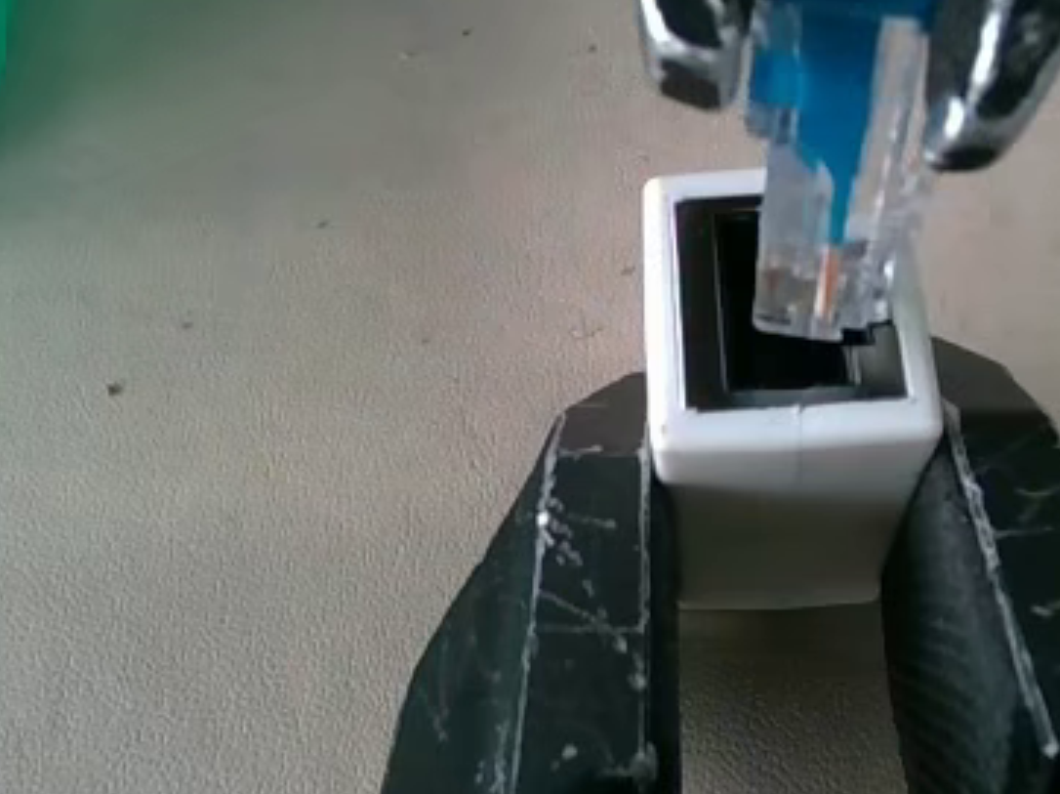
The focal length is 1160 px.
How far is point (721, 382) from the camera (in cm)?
7.6
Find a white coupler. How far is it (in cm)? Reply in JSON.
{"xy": [792, 522], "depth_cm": 8.0}
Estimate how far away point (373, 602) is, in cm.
9.5
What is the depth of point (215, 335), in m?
0.111
